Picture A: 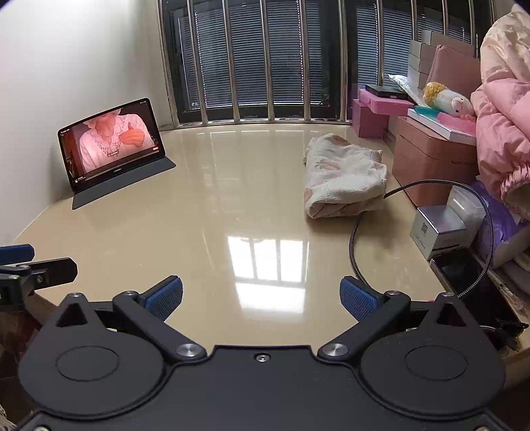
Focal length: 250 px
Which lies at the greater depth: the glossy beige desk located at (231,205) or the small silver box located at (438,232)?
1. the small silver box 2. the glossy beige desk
2

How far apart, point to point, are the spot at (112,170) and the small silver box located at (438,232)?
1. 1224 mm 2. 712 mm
2

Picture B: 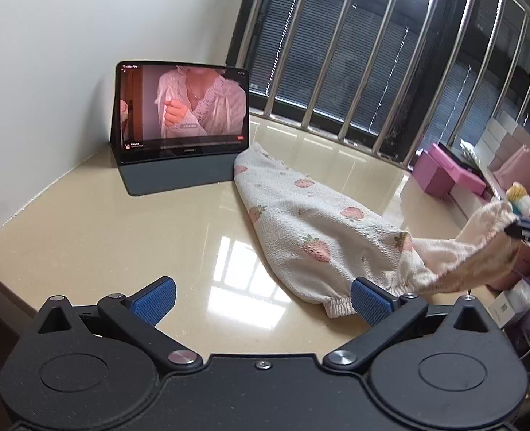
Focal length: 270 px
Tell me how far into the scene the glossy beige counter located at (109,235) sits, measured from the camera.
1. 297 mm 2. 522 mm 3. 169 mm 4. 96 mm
1

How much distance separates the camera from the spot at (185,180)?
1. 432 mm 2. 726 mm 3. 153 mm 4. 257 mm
1

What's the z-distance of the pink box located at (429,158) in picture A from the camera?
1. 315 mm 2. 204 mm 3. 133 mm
1

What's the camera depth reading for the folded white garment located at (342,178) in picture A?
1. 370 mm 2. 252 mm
1

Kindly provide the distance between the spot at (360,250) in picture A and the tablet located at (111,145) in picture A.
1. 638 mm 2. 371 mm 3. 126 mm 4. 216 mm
1

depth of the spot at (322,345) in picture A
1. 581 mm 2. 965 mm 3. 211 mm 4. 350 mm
3

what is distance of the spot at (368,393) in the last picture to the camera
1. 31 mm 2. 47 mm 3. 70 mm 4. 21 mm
2

